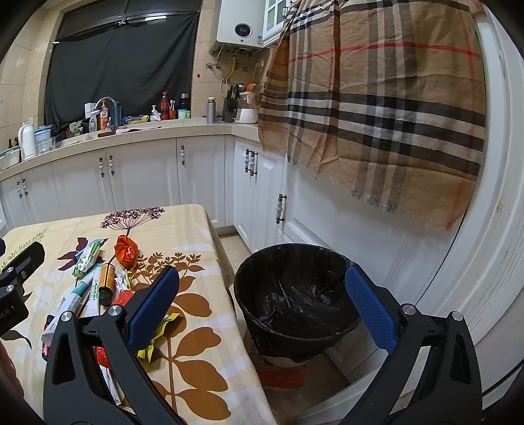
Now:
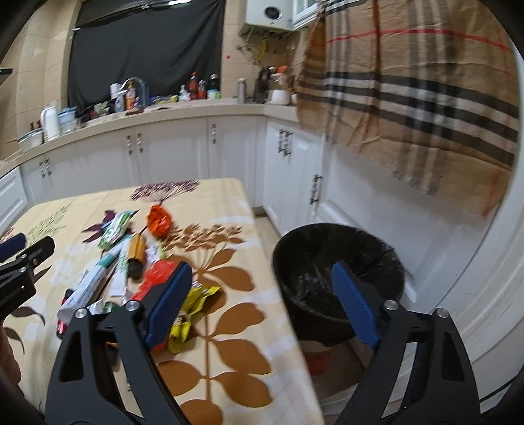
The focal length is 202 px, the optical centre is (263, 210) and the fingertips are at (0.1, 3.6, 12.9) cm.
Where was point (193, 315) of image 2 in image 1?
[157, 339]
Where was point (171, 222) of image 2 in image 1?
[136, 251]
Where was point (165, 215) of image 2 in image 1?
[130, 245]
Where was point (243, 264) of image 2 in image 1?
[201, 291]
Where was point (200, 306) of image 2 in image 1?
[162, 331]
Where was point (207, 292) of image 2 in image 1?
[168, 318]
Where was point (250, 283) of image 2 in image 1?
[208, 309]
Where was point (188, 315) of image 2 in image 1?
[152, 339]
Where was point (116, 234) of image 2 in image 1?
[88, 263]
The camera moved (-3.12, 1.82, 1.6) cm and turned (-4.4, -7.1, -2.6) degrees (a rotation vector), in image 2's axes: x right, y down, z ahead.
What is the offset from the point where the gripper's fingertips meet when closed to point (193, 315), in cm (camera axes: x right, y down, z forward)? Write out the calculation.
Same point in image 1: (157, 339)
Lens distortion: too large to triangulate
Depth by eye ≈ 18.4 cm
Right of the camera ≈ -7.3 cm
Down from the camera ≈ 11.1 cm
Offset = (right, down, depth) - fingertips = (-7.3, 11.1, 18.4) - (0.1, 3.6, 12.9) = (-7.4, 7.5, 5.5) cm
Between the fingers? no
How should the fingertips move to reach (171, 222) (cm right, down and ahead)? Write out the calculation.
Same point in image 1: (136, 251)
Lens distortion: too large to triangulate
Depth by eye ≈ 30.6 cm
Right of the camera ≈ -15.1 cm
Down from the camera ≈ 1.9 cm
Offset = (right, down, depth) - fingertips = (-15.1, 1.9, 30.6) - (0.1, 3.6, 12.9) = (-15.2, -1.7, 17.7) cm
Between the fingers? no
